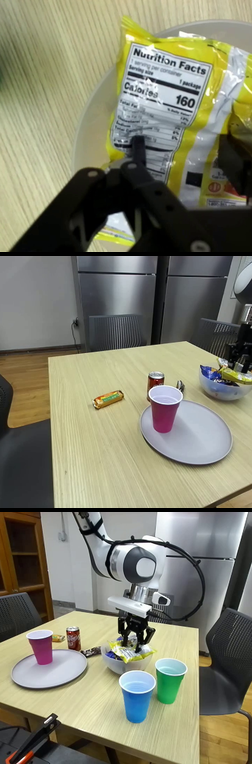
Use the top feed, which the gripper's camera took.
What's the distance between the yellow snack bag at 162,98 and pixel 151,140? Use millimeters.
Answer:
29 millimeters
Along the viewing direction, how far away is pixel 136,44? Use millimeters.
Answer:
149 millimeters
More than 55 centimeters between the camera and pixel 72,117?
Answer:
nope
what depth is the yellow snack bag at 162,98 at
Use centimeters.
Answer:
15.4 centimeters
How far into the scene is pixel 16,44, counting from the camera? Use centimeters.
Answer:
23.5 centimeters
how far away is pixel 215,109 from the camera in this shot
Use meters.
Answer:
0.155 meters
